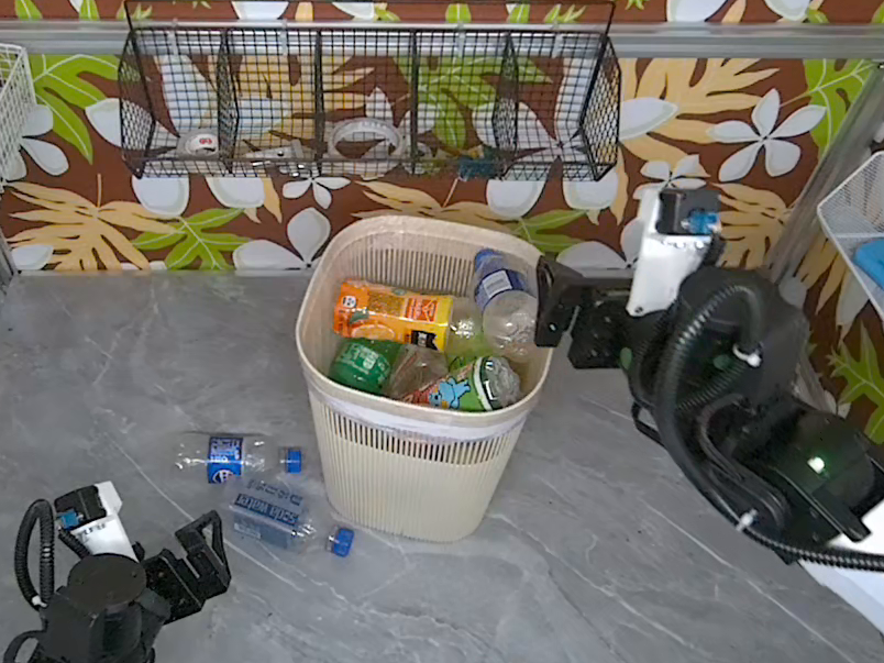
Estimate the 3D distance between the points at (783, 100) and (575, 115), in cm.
27.2
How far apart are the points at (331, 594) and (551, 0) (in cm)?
72.5
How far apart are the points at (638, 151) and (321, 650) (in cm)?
76.0
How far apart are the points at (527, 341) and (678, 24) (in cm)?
48.0
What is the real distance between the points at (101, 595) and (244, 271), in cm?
75.1
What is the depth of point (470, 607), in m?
0.908
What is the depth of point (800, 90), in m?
1.023
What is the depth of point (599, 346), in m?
0.602
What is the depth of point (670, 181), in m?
1.136
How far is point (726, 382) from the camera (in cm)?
46.6
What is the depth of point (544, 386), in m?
0.729
